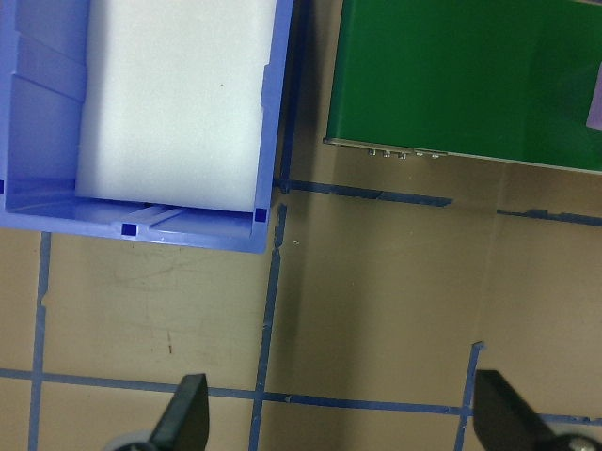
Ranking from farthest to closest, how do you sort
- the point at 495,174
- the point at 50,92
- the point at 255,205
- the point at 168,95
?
the point at 495,174
the point at 168,95
the point at 50,92
the point at 255,205

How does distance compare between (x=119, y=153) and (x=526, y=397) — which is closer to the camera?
(x=119, y=153)

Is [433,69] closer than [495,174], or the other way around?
[433,69]

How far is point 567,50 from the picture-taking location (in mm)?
393

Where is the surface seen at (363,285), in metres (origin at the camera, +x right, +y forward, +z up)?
(0.065, 0.478, -0.065)

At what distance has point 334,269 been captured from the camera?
1.556 feet

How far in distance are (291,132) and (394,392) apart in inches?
12.30

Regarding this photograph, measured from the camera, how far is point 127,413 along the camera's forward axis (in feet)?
1.57

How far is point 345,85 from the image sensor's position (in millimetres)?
385

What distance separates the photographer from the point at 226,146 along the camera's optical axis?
424mm

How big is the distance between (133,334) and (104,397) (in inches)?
3.10

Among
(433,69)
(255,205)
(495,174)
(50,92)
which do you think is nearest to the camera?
(255,205)

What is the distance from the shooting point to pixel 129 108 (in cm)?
41.4

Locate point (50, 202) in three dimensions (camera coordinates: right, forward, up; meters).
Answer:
(-0.219, 0.374, 0.020)

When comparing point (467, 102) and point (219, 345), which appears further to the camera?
point (219, 345)

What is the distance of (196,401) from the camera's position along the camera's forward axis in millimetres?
127

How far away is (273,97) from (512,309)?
362 mm

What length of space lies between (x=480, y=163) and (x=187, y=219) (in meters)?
0.31

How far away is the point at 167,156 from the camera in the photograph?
42.1 centimetres

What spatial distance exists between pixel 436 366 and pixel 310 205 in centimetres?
23.3

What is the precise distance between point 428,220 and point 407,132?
0.395 feet

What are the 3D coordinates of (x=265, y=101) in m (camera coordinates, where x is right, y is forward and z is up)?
(-0.029, 0.321, 0.092)

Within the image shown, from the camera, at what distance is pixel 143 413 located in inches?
18.92
